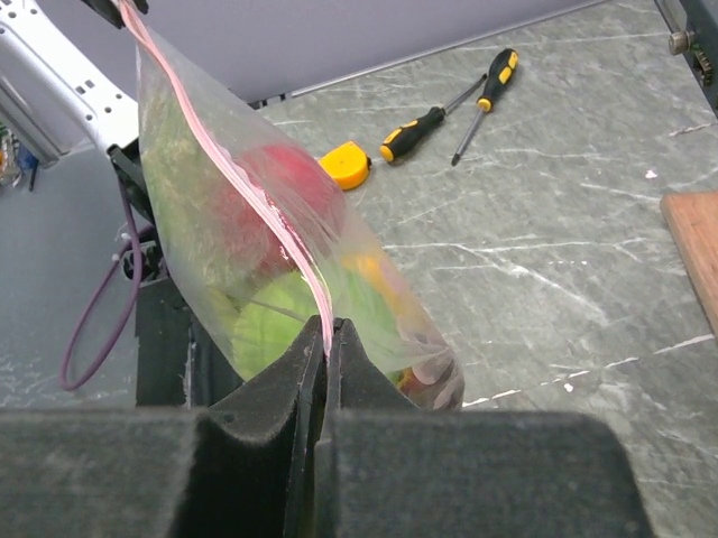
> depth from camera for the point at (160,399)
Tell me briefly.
0.457 meters or so.
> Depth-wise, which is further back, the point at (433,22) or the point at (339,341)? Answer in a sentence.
The point at (433,22) is the farther one.
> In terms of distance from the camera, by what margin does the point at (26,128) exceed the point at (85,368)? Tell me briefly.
0.193 meters.
